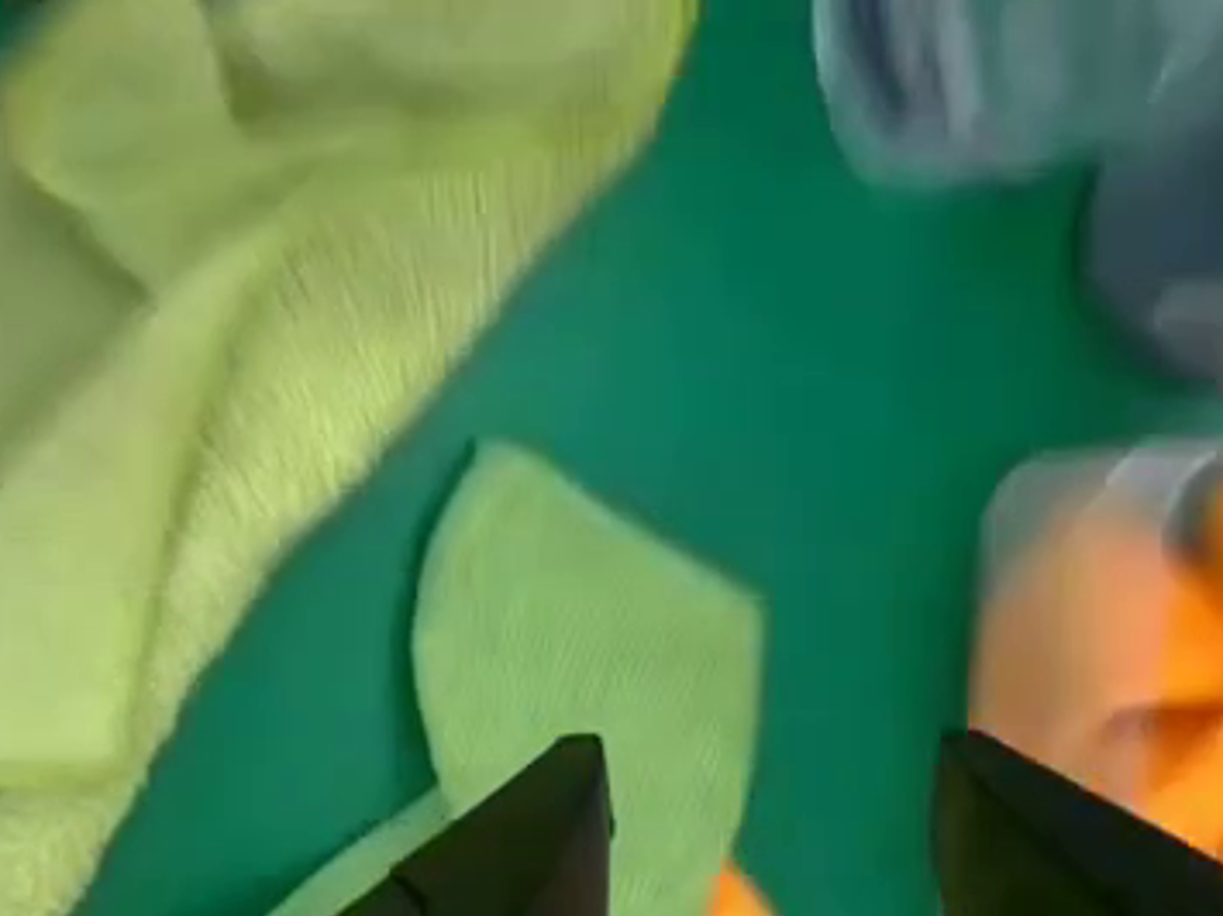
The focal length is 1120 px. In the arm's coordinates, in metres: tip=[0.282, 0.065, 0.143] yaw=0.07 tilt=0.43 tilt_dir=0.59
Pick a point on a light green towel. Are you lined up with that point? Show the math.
Light green towel: at (583, 635)
Spot straight below the gripper: (459, 598)
Offset right in the image ≈ 0.026 m
Offset up in the image ≈ -0.008 m
Image right, in the arm's axes = (cos(yaw), sin(yaw)) = (cos(0.07), sin(0.07)) = (0.998, 0.070)
Image up, in the arm's axes = (-sin(yaw), cos(yaw)) = (-0.070, 0.998)
Move = offset right × image right + offset up × image up = 0.026 × (0.998, 0.070) + (-0.008) × (-0.070, 0.998) = (0.027, -0.006) m
New position = tip + move = (0.282, 0.065) + (0.027, -0.006) = (0.309, 0.059) m
Distance to move = √(0.027² + (-0.006)²) = 0.028 m
Lined up (within 0.02 m)? 0.028 ≥ 0.02, so no
